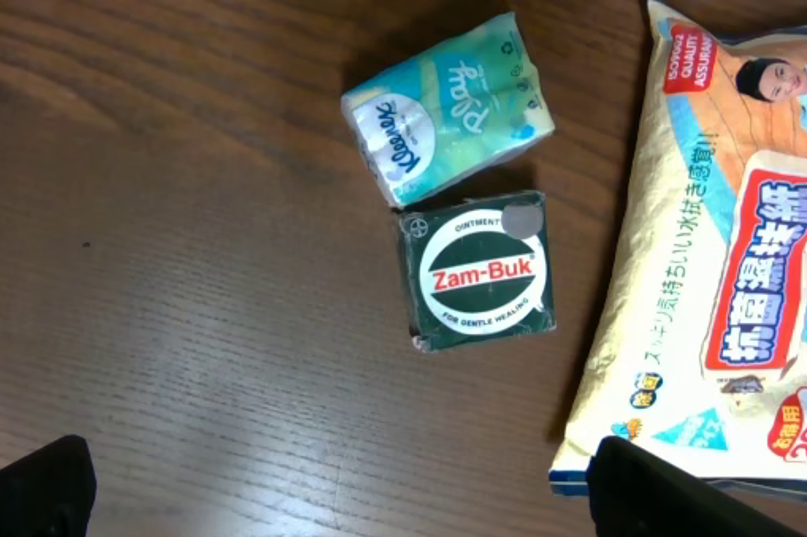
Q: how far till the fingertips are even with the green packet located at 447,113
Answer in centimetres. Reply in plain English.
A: Depth-wise, along the approach, the green packet located at 447,113 lies in front of the fingers by 14.2 centimetres.
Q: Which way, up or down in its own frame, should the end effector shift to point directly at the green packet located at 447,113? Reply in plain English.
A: In the end effector's frame, pointing straight at the green packet located at 447,113 requires the gripper to move up.
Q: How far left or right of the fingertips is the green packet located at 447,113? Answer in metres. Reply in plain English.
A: In the left-right direction, the green packet located at 447,113 is displaced from the claw by 0.044 metres to the right.
